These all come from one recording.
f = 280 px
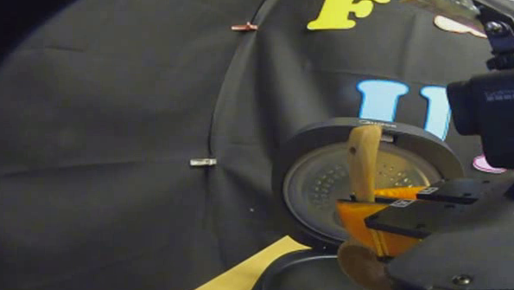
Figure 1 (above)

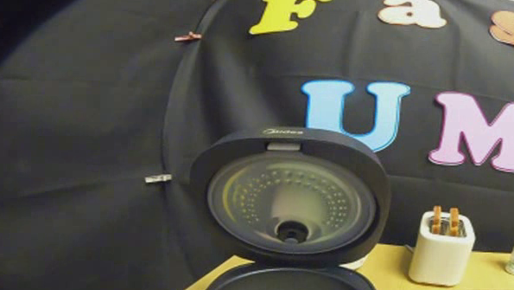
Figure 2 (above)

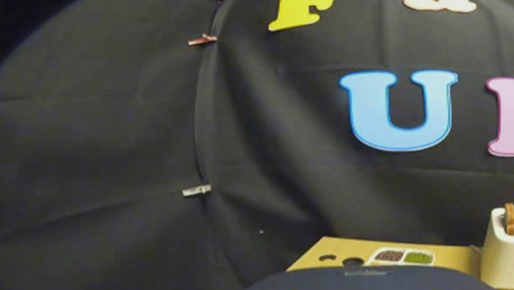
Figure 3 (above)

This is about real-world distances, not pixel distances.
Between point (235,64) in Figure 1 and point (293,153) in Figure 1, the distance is 867 millimeters.
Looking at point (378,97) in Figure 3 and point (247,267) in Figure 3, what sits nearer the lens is point (378,97) in Figure 3.
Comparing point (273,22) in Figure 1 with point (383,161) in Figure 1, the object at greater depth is point (273,22) in Figure 1.
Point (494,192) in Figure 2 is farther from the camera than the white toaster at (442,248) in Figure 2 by 154 millimeters.
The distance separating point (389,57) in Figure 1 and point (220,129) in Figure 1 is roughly 685 millimeters.
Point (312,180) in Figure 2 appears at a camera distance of 304 millimeters.
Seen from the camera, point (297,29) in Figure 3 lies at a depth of 853 millimeters.
